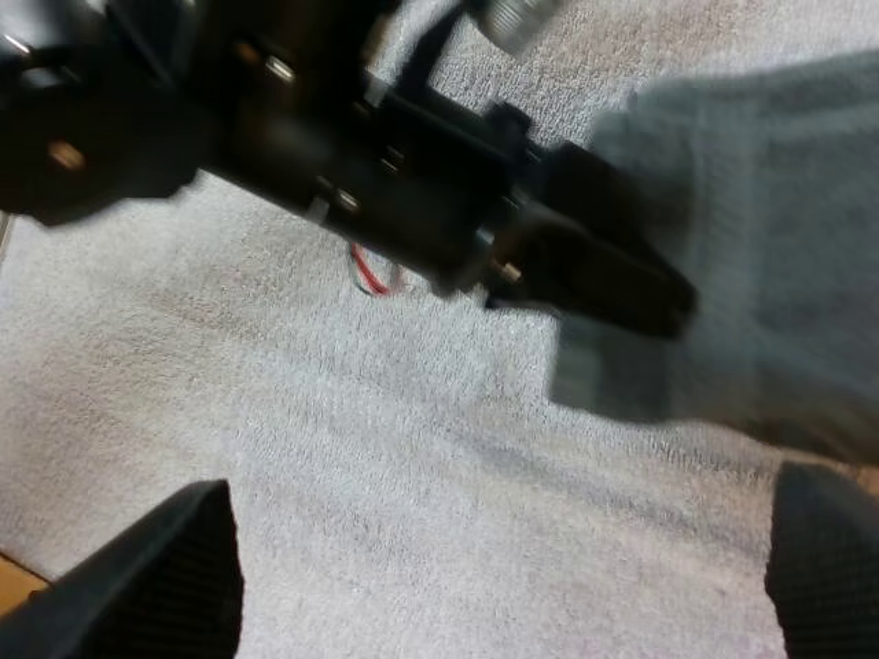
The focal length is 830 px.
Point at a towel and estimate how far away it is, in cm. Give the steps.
Position in the image: (769, 275)
Edge pixels: (713, 77), (713, 422)
Apparent span = 422 - 77 = 345 px
Actual span ~ 16.5 cm
Distance from the camera = focal length * actual span / apparent span = 830 * 16.5 / 345 = 39.7 cm
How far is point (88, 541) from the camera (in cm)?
51.6
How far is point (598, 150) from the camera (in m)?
0.42
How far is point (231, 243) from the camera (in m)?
0.51
